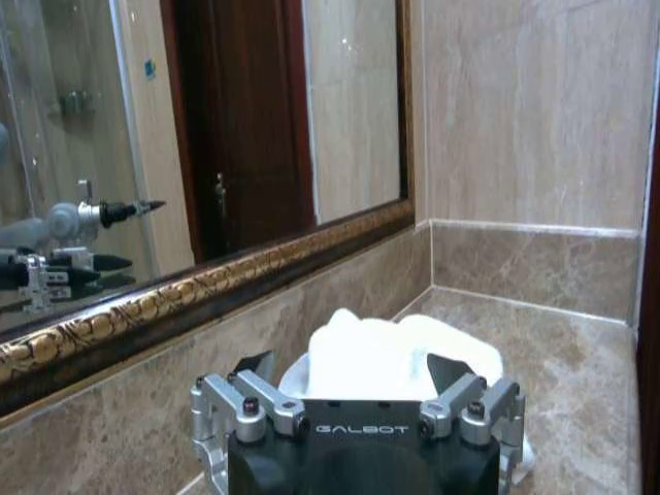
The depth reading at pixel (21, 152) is 186.4 centimetres.
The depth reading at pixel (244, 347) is 41.3 centimetres.
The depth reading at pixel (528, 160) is 65.3 centimetres.
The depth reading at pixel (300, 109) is 99.4 centimetres.
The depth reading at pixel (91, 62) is 174.9 centimetres.
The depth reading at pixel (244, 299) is 40.9 centimetres.
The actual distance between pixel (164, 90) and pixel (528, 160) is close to 144.2 centimetres.
